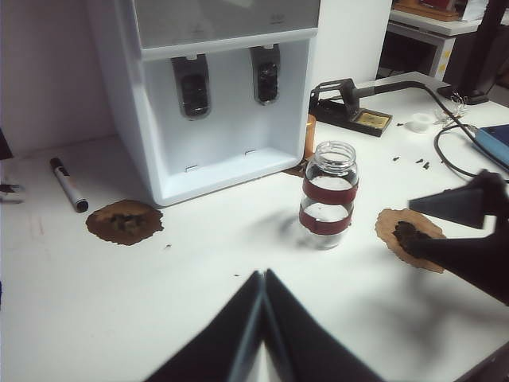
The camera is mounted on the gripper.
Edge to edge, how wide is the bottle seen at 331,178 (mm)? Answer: 60 millimetres.
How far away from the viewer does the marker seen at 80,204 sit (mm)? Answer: 523 millimetres.
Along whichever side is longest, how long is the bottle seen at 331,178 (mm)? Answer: 135 millimetres.
